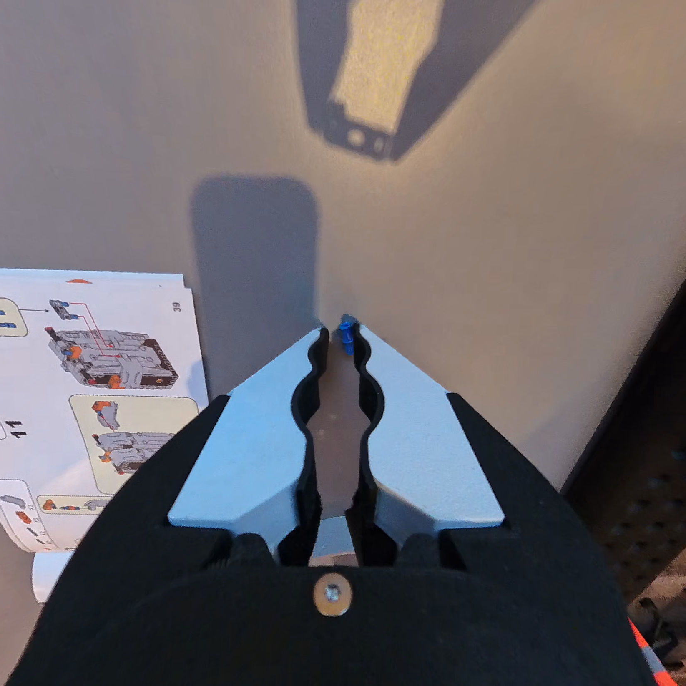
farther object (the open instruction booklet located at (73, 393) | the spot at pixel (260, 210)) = the open instruction booklet located at (73, 393)
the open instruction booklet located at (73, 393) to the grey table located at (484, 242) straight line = 20.0 centimetres
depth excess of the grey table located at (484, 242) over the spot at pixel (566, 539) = 8.3 centimetres
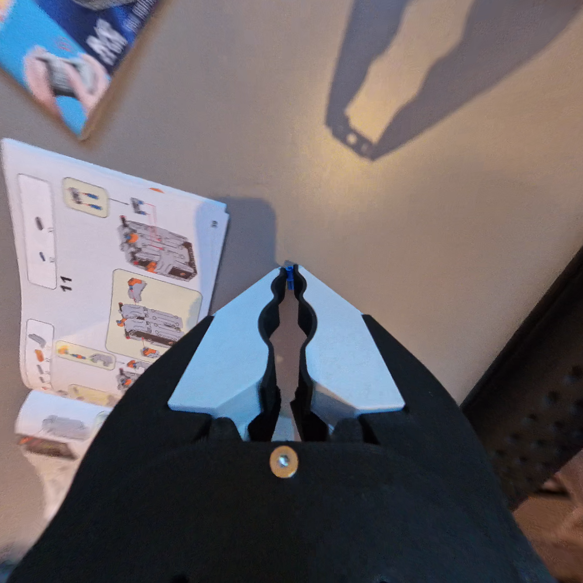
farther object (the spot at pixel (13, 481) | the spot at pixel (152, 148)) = the spot at pixel (13, 481)
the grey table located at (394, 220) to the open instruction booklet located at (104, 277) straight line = 19.3 centimetres
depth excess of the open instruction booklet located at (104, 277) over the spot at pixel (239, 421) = 9.4 centimetres
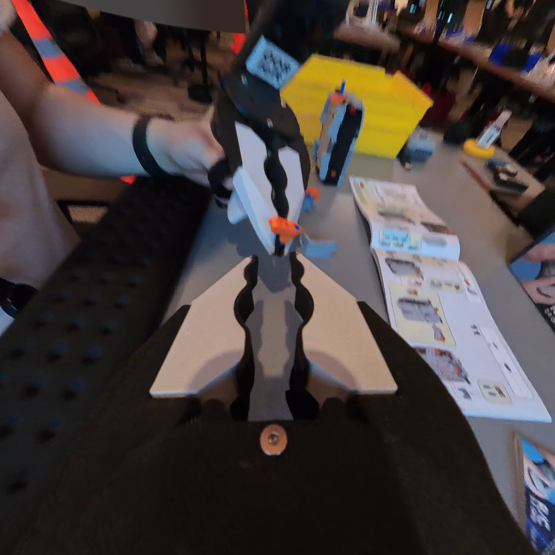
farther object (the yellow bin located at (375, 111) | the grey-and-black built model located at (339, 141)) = the yellow bin
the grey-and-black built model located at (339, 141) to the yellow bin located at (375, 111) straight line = 16.0 centimetres
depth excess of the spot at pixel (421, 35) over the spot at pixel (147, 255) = 273.8 centimetres
